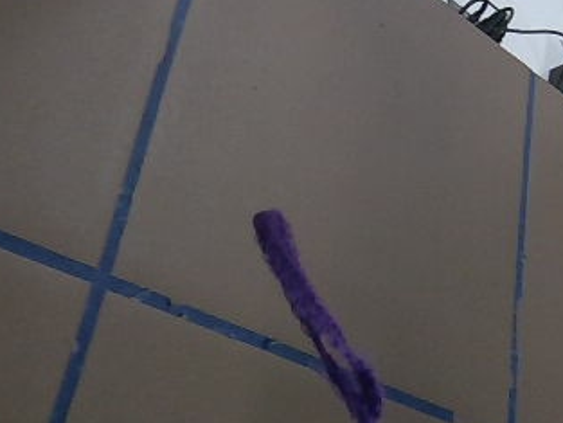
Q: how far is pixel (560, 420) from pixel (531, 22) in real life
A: About 57 centimeters, straight-line.
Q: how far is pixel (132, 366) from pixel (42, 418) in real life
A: About 6 centimeters, straight-line.
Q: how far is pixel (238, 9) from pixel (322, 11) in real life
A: About 9 centimeters, straight-line.
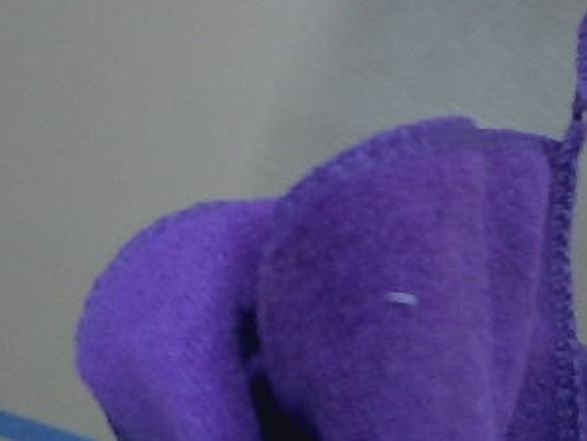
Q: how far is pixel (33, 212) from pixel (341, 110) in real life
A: About 14 centimeters, straight-line.
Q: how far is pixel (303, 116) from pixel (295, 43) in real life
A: About 4 centimeters, straight-line.
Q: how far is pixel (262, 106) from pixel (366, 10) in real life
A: About 6 centimeters, straight-line.
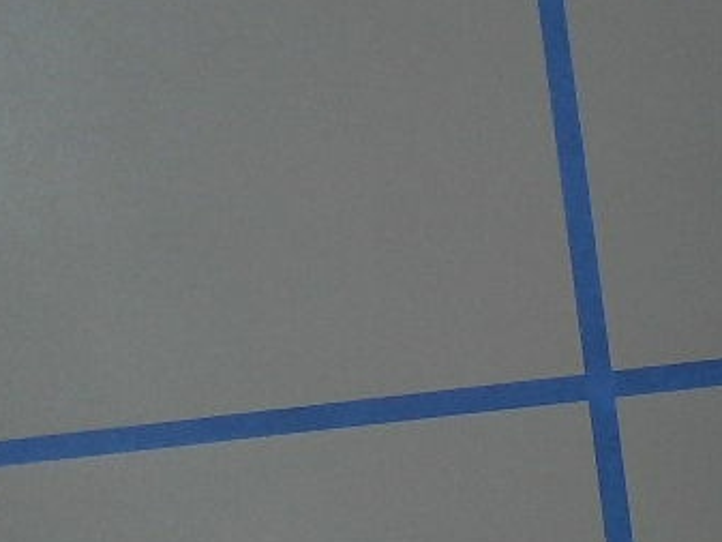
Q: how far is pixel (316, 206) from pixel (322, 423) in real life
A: About 8 centimeters, straight-line.
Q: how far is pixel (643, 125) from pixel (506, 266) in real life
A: About 7 centimeters, straight-line.
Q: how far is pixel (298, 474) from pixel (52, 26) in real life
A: About 19 centimeters, straight-line.
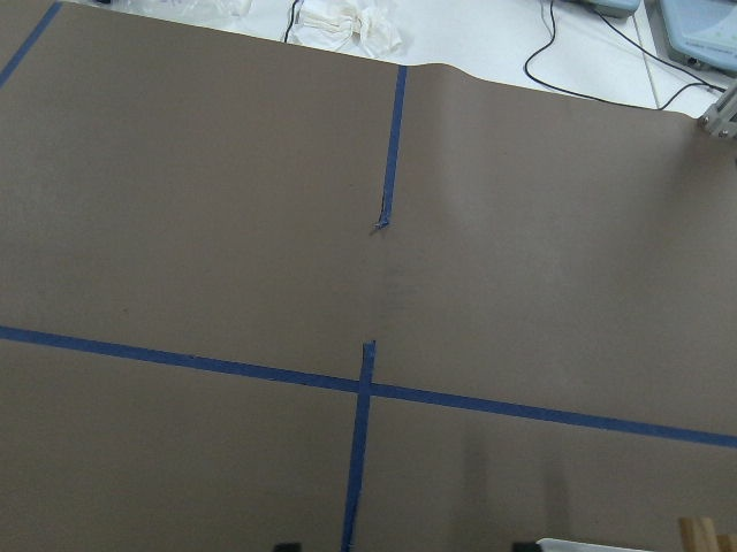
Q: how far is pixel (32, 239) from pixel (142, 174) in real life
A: About 11 centimeters, straight-line.
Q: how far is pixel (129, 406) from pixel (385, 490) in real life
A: About 19 centimeters, straight-line.
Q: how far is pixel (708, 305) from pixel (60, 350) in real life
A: About 56 centimeters, straight-line.
